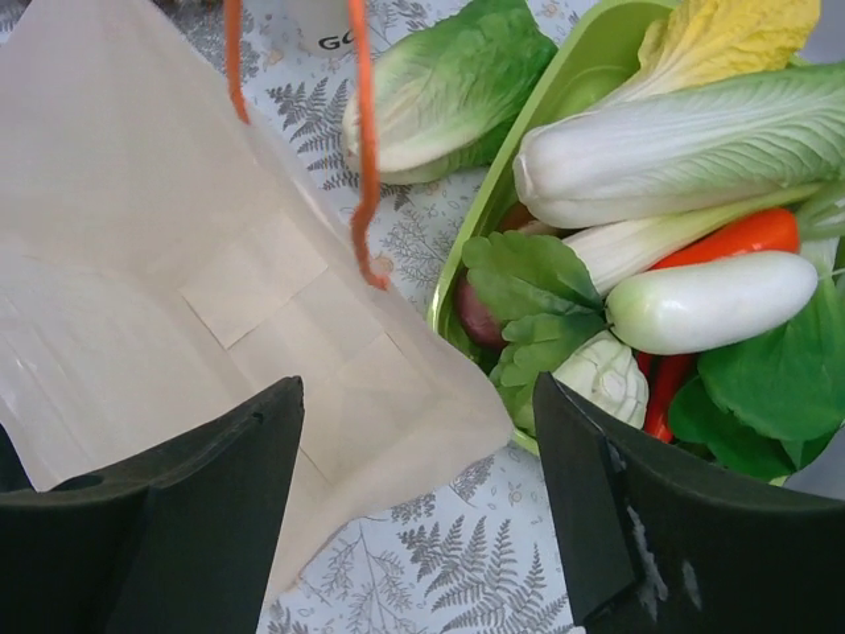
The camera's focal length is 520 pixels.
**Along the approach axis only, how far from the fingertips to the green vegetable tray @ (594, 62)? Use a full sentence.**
In the gripper's forward direction, the gap from the tips to the green vegetable tray @ (594, 62) measures 372 mm.

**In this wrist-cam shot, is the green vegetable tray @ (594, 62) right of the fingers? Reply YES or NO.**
YES

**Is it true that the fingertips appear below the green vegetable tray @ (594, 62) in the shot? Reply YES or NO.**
YES.

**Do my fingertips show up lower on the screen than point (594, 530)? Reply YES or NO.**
NO.

